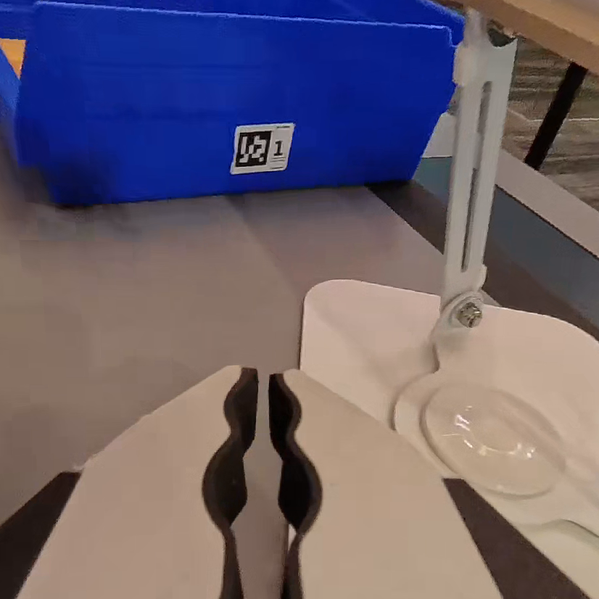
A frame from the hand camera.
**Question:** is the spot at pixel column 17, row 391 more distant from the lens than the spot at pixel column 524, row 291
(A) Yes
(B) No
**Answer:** (B) No

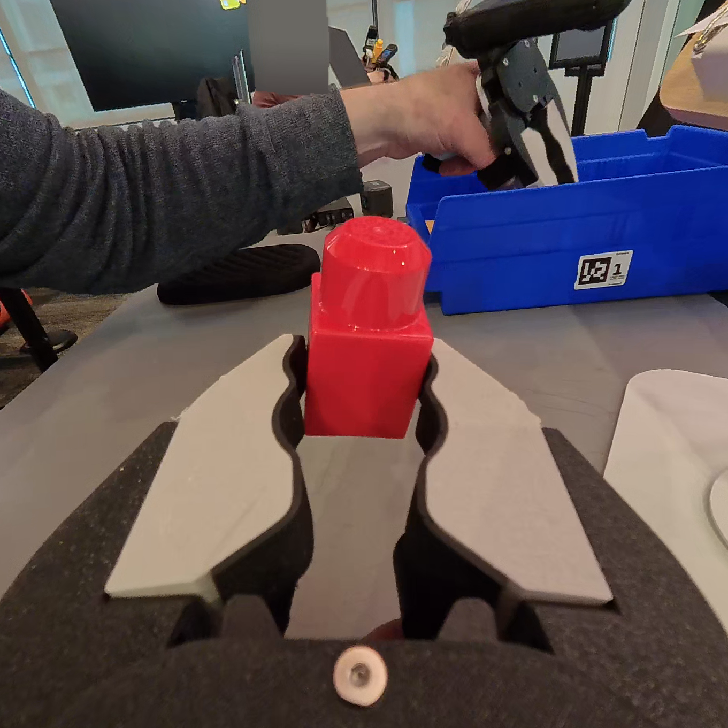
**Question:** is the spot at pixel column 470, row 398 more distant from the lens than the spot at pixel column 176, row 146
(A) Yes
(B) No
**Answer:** (B) No

